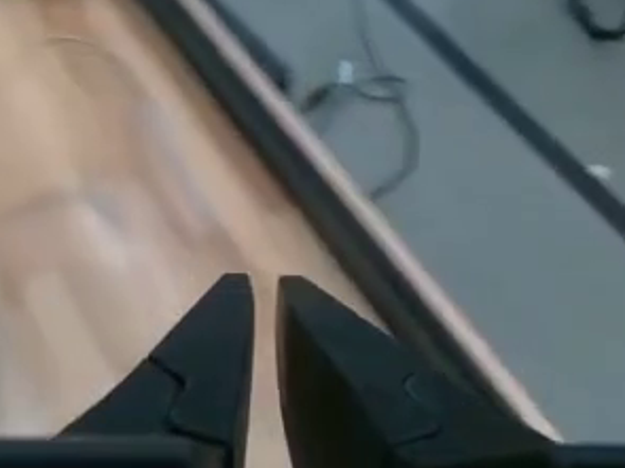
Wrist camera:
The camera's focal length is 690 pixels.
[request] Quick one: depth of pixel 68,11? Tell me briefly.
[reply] From the lens, pixel 68,11 is about 0.5 m away.
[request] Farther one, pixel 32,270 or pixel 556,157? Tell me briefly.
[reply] Between pixel 32,270 and pixel 556,157, the greater distance from the camera belongs to pixel 556,157.
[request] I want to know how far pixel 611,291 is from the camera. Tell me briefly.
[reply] Relative to the camera, pixel 611,291 sits at a depth of 1.5 m.
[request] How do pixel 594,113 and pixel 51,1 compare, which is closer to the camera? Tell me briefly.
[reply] From the camera's viewpoint, the closer of pixel 594,113 and pixel 51,1 is pixel 51,1.
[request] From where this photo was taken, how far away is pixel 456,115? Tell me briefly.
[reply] Pixel 456,115 sits 1.7 m from the camera.
